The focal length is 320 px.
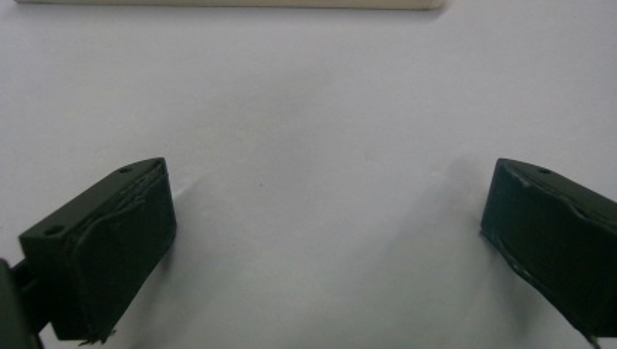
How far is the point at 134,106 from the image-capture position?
10.9 cm

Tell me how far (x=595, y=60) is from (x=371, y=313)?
129mm

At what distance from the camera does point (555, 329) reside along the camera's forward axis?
0.271 ft

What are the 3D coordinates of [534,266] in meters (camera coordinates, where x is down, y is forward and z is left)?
(0.021, 0.071, -0.052)

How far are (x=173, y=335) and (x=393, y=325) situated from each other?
5.7 cm

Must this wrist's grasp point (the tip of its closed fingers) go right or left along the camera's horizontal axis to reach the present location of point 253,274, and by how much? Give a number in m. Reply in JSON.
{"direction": "left", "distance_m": 0.025}

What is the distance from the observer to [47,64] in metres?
0.116

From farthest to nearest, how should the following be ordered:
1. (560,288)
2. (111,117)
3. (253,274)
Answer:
(111,117) → (253,274) → (560,288)

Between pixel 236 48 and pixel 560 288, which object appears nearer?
pixel 560 288

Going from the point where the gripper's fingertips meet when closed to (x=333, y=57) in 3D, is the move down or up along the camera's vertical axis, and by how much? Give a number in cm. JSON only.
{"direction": "up", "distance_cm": 5.1}

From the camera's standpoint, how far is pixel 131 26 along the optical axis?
12.5 cm

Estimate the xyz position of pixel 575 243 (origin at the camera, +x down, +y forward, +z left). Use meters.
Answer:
(0.014, 0.062, -0.053)

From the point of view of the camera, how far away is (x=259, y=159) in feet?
0.334

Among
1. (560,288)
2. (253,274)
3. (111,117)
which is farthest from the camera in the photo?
(111,117)

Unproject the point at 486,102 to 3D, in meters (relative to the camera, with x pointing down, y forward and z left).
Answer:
(-0.026, 0.112, -0.064)

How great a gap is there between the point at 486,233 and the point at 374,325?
0.042 m

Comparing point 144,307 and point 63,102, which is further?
point 63,102

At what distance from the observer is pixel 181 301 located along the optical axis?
8.4 cm

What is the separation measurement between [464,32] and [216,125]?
0.341ft

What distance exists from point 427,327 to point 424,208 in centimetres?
3.3

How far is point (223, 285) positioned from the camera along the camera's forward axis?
86 millimetres

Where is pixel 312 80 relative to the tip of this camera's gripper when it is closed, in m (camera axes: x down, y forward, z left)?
(-0.041, 0.002, 0.009)

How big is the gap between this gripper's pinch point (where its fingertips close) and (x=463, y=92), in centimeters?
5.9

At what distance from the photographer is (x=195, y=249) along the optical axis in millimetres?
90

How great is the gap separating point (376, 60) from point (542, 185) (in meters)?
0.073

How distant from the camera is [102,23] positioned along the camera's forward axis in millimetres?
125

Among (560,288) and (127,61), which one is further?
(127,61)
